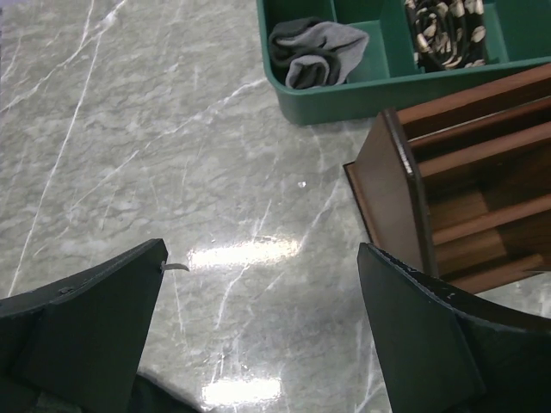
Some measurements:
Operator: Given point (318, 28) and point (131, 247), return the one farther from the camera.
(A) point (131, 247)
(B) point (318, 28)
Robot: (A) point (131, 247)
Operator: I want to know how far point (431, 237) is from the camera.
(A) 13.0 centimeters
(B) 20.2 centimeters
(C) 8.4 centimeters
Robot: (B) 20.2 centimeters
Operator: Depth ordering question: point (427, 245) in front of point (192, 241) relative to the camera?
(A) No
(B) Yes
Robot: (B) Yes
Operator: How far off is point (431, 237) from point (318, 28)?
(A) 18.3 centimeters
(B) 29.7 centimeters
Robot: (A) 18.3 centimeters
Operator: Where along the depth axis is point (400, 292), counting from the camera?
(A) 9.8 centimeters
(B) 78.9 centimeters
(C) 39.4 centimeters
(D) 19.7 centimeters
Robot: (A) 9.8 centimeters
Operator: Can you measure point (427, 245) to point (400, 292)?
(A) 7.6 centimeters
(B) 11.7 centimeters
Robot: (B) 11.7 centimeters
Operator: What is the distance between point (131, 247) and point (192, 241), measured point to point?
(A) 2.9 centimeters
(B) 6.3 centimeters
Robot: (B) 6.3 centimeters
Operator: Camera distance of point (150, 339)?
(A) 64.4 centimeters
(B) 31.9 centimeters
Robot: (B) 31.9 centimeters
